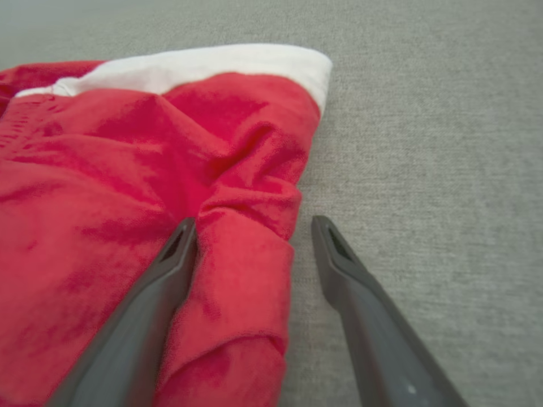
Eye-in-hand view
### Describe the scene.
A folded red cloth item with a white band along its far edge lies on a plain grey surface. Two dark gripper fingers reach in from the bottom, with a fold of the red fabric between them.

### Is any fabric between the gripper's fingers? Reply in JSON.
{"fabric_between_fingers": true}

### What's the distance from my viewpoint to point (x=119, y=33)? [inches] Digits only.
8.8

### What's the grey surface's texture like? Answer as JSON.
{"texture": "finely speckled"}

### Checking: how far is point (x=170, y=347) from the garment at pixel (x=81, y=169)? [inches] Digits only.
2.6

